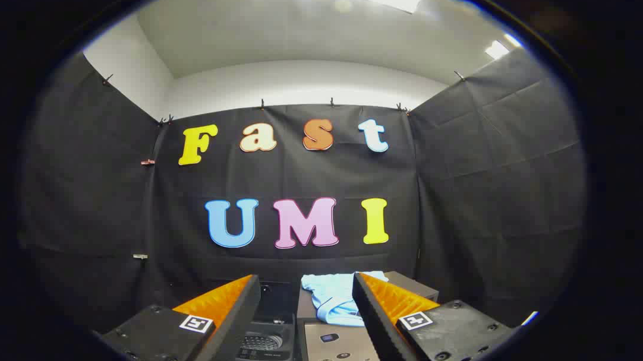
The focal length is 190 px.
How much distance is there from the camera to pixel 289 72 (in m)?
1.94

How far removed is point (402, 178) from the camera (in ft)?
3.89

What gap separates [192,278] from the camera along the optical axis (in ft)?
2.69

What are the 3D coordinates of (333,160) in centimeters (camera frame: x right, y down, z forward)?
(7.2, -14.0, 118.6)

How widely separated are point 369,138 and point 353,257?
88.8cm

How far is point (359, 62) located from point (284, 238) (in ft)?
9.05

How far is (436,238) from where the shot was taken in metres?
0.94

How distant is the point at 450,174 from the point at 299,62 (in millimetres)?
2260

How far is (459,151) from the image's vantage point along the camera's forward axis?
0.92 metres

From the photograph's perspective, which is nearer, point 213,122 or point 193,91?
point 213,122

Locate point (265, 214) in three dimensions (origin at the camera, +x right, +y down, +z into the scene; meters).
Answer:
(-0.307, 0.209, 1.021)

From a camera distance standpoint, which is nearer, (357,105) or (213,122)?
(213,122)

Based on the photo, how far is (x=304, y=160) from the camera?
116.5 cm

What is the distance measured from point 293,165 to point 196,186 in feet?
2.05

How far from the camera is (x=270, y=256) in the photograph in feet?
3.09

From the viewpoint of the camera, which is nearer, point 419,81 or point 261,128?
point 261,128

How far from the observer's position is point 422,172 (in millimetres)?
1171

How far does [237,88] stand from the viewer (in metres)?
1.75

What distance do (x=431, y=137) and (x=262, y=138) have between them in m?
1.13

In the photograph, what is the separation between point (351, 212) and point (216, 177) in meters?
0.84

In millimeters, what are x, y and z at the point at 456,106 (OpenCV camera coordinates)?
(894, -578, 964)

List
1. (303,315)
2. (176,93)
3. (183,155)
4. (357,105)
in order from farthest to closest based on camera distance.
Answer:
1. (176,93)
2. (357,105)
3. (183,155)
4. (303,315)

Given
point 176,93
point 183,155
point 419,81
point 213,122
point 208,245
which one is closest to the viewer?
point 208,245
